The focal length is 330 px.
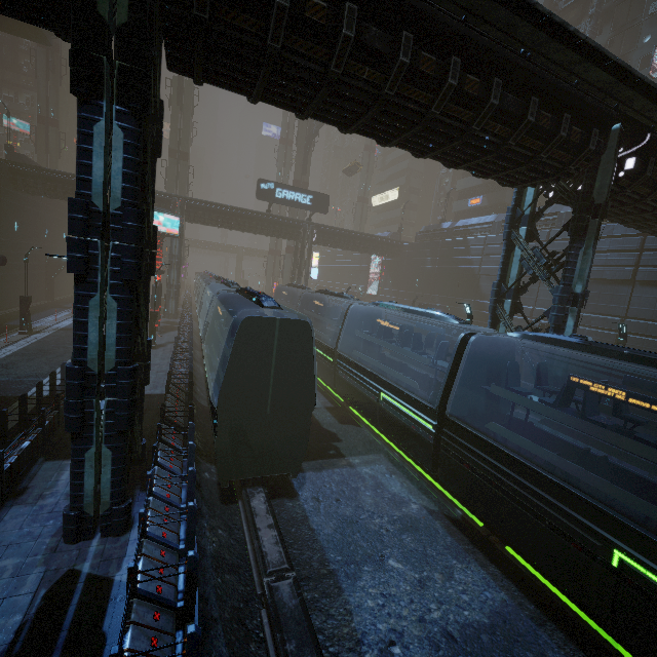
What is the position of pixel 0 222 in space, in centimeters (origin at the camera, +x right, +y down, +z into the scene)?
(-2665, -863, 2669)

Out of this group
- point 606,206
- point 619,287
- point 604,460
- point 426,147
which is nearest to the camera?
point 604,460

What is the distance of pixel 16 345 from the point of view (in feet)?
61.8

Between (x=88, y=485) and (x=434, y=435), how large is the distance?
9254 mm

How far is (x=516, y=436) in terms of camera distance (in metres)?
8.30

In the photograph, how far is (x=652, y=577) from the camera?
565 cm

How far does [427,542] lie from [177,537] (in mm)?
6732

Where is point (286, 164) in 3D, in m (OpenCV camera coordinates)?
(-6.95, -27.38, 54.94)

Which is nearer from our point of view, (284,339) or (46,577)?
(46,577)

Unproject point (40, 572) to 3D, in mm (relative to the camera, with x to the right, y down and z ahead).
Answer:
(-5225, 4424, 5961)

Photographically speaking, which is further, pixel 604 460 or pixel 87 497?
pixel 604 460

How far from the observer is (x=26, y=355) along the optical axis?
17.3 meters

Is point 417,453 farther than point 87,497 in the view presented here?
Yes

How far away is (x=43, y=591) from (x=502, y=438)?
34.8ft

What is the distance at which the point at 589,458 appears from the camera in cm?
888

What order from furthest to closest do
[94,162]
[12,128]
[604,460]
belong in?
[12,128] > [604,460] > [94,162]

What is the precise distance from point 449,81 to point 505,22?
182 cm

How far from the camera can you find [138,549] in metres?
5.55

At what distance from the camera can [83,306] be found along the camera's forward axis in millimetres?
6004

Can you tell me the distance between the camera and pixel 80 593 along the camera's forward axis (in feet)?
18.6

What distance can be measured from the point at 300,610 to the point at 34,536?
220 inches

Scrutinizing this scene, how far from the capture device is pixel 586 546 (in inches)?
259

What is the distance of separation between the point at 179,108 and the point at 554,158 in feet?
143
